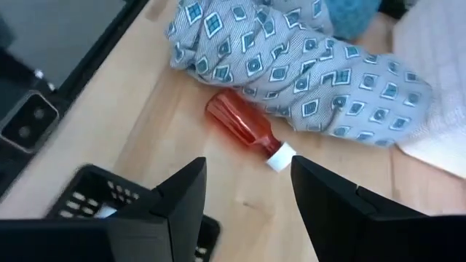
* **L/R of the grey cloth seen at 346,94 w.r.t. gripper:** Right
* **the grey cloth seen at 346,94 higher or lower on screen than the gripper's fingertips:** Higher
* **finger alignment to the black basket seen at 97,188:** Left: 11.2 cm, then down: 4.8 cm
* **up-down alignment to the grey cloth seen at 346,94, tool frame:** Up: 0.8 cm
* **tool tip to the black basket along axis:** 5.7 cm
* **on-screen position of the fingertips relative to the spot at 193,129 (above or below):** Below
